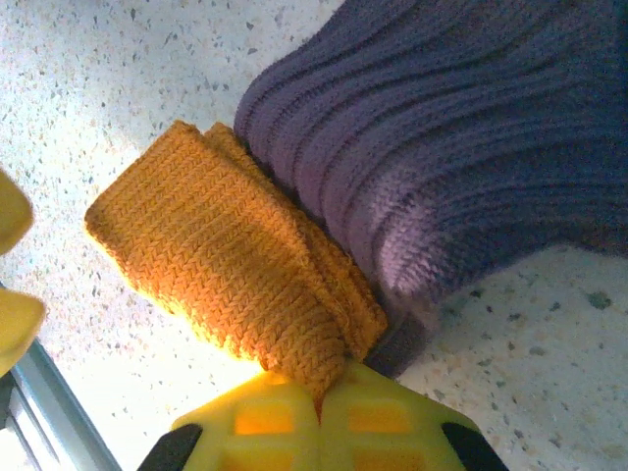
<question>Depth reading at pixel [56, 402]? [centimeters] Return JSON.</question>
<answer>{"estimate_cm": 24.5}</answer>
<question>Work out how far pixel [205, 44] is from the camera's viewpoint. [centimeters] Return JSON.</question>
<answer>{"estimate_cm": 12.8}</answer>
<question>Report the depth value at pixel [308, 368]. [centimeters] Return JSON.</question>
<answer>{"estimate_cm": 7.4}</answer>
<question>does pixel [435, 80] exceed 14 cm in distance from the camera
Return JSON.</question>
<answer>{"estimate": false}</answer>
